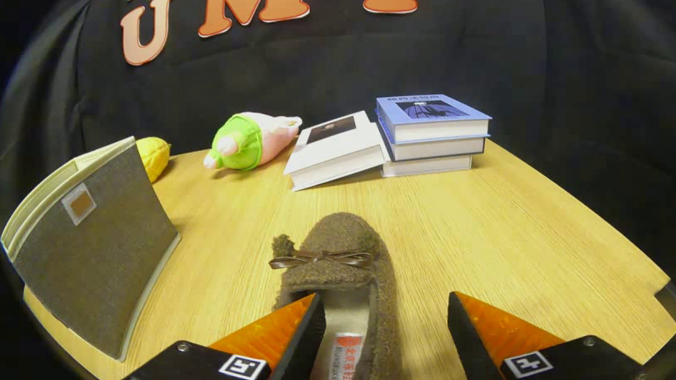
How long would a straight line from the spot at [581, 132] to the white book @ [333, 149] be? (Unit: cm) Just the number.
74.3
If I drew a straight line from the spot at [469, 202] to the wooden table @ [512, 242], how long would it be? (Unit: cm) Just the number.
9.6
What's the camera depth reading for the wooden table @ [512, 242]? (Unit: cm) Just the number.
23.9
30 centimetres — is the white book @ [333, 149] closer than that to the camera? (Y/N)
N
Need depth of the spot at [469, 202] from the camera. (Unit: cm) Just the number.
32.4
